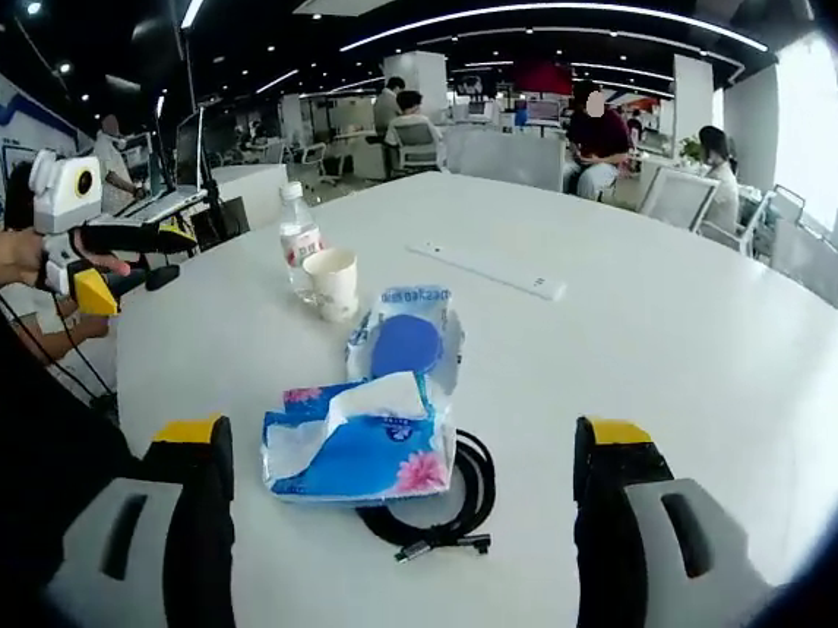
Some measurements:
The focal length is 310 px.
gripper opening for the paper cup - 56 millimeters
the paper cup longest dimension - 99 millimeters
